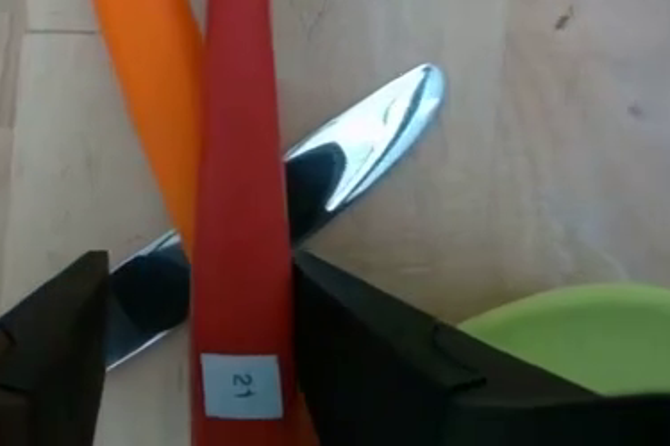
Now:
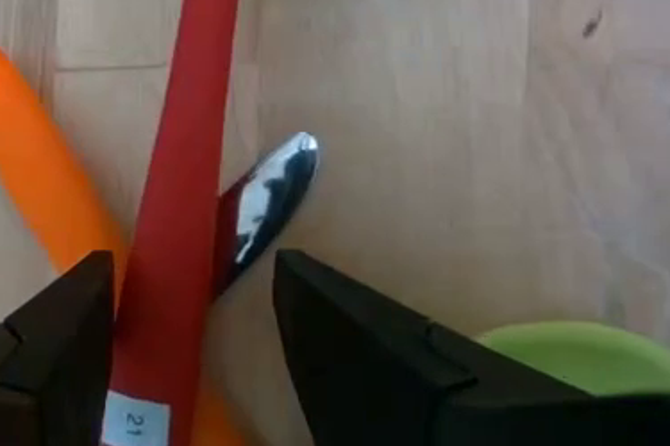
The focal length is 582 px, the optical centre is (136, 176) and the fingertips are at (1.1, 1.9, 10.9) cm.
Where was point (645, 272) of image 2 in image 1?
[600, 261]
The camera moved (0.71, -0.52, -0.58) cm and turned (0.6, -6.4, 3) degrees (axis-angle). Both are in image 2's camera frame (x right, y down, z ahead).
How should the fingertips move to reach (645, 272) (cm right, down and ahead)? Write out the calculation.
In image 1: (600, 261)
Lens distortion: small
Corrected for the turn = (600, 261) rotated by (-0.6, 6.4, -3) degrees = (723, 248)
Shift in x = 723 - 645 = 78 px
Pixels from centre = 723 - 136 = 587 px
Depth = (focal length × move right - pixels from centre × move ahead) / shift = (582 × 0.71 - 587 × (-0.58)) / 78 = (413.22 - (-340.46)) / 78 = 753.68 / 78 = 9.7 cm
Right of the camera ≈ 8.6 cm
Down from the camera ≈ 1.6 cm
From the fingertips = (right, down, depth) - fingertips = (8.6, 1.6, 9.7) - (1.1, 1.9, 10.9) = (7.5, -0.3, -1.2) cm
Would the fingertips close on that exact spot? no
